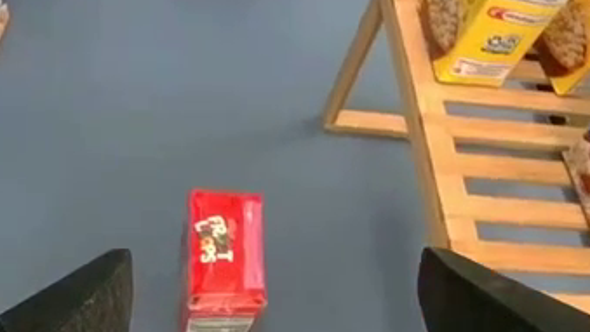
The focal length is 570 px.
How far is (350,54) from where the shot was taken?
473 millimetres

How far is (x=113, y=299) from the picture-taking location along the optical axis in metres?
0.088

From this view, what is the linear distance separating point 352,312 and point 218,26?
0.315m

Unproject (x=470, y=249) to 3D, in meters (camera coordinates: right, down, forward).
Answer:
(0.086, 0.042, 0.289)

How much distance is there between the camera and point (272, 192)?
482 mm

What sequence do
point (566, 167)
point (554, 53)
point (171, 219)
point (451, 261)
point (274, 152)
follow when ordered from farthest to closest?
point (274, 152)
point (171, 219)
point (554, 53)
point (566, 167)
point (451, 261)

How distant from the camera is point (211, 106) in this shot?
20.37 inches

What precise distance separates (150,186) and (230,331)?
17.2cm

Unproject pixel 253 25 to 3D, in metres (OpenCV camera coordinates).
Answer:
(-0.045, -0.147, 0.591)

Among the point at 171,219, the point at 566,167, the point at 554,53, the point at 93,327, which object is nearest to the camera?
the point at 93,327

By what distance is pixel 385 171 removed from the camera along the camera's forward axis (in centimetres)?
52.6

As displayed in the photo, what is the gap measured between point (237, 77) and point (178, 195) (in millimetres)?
147

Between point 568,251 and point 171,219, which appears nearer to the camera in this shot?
point 568,251

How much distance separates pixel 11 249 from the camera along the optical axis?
0.395 m

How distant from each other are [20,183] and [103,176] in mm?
65

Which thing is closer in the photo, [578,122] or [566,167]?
[566,167]

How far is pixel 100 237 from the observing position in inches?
16.49

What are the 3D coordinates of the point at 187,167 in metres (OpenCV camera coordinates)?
(-0.093, 0.002, 0.473)

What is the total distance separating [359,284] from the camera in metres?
0.455

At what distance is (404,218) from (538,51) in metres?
0.178

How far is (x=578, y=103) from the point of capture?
373mm

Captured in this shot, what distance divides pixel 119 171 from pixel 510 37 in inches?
11.95

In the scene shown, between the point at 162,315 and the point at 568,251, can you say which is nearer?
the point at 568,251
